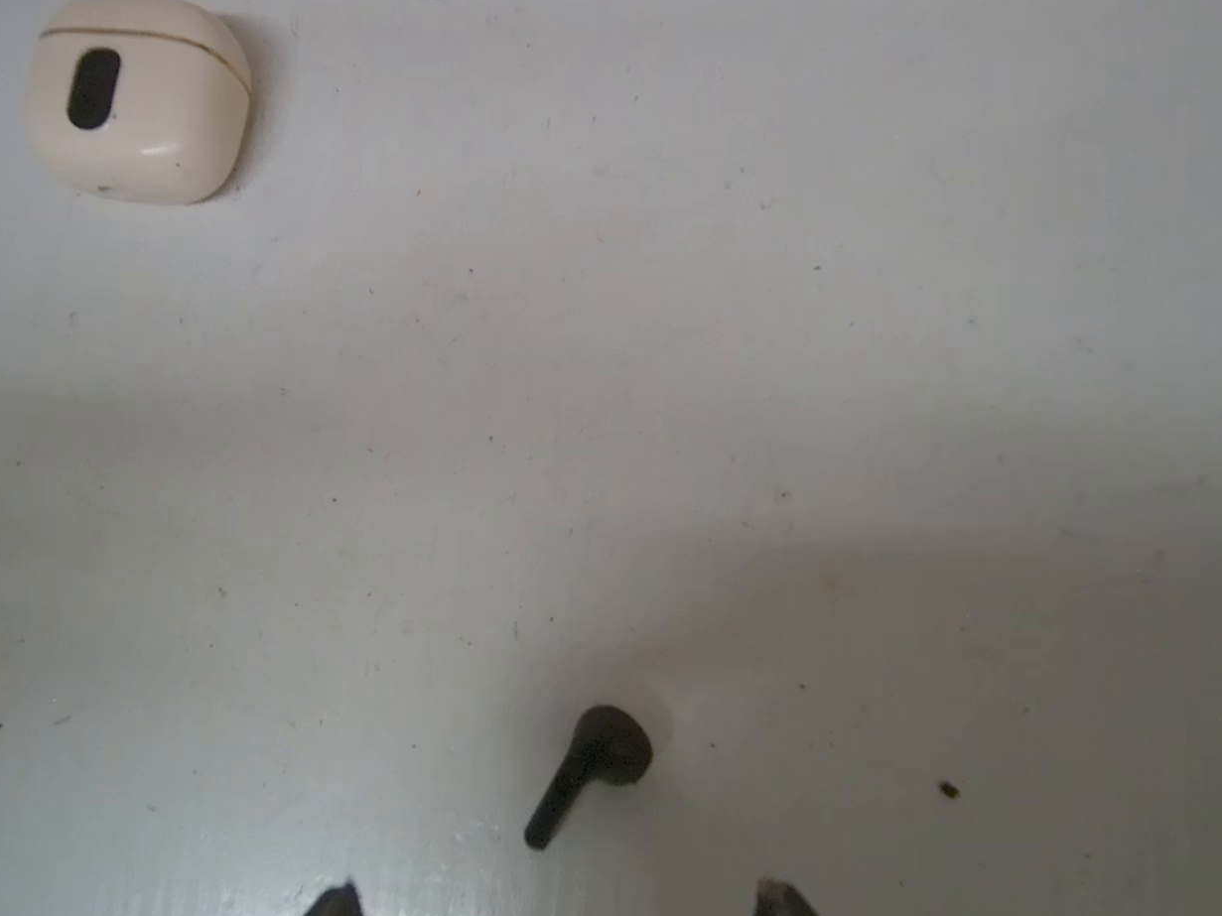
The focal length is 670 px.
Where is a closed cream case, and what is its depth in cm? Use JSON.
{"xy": [137, 96], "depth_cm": 15.4}
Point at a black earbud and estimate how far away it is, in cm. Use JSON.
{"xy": [591, 771], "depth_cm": 13.6}
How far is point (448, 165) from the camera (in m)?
0.167
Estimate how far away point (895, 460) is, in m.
0.143
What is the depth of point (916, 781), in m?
0.135
